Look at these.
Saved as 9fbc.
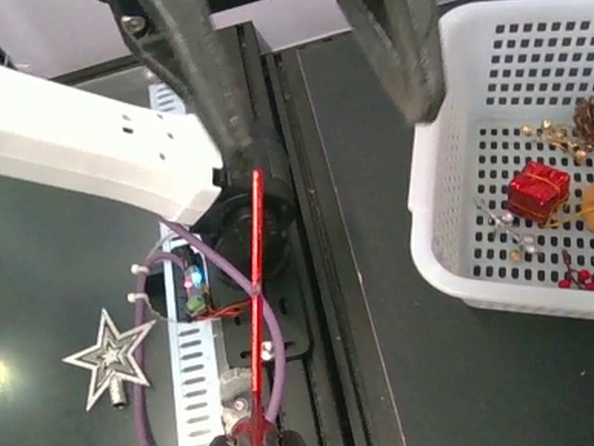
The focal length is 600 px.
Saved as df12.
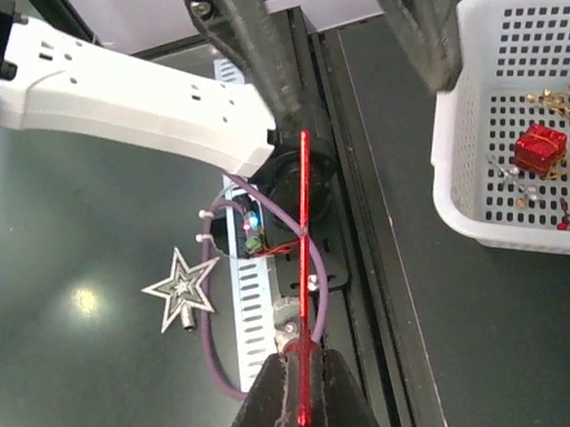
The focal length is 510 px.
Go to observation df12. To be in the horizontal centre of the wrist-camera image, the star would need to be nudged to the right.
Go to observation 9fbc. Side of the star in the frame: left.
